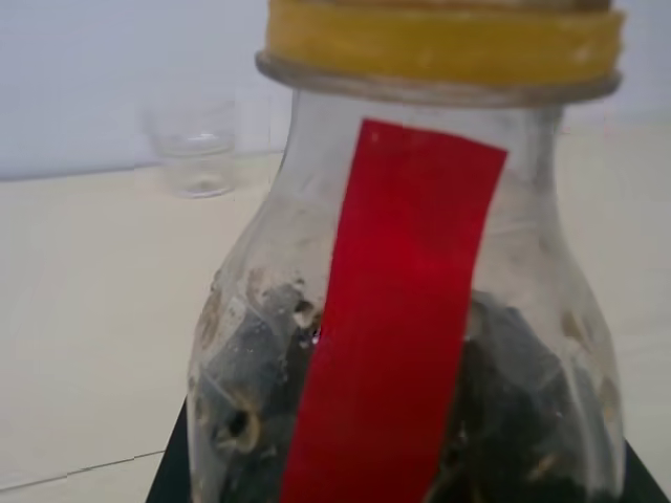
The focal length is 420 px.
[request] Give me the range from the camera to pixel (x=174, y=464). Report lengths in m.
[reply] About 0.072 m from the camera.
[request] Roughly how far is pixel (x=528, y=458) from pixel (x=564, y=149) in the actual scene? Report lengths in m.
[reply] Just about 0.558 m.
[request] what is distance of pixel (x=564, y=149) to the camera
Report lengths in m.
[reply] Maybe 0.525 m.
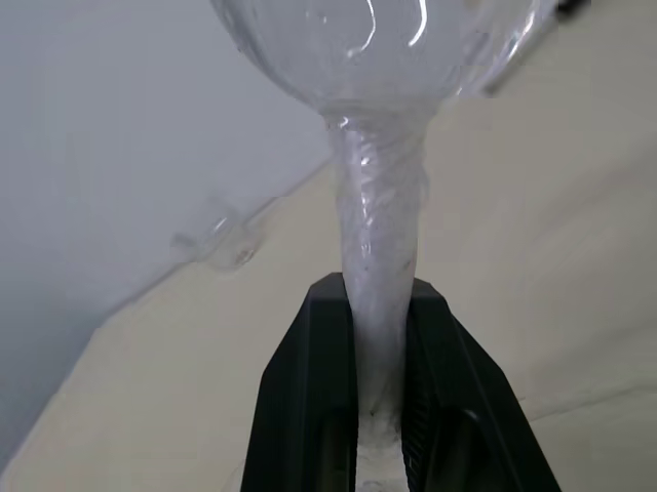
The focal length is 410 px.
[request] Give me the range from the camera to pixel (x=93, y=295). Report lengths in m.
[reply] About 0.779 m from the camera.
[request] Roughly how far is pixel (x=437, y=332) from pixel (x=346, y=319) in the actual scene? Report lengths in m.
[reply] Just about 0.015 m.
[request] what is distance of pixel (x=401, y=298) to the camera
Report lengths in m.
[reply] Maybe 0.070 m.
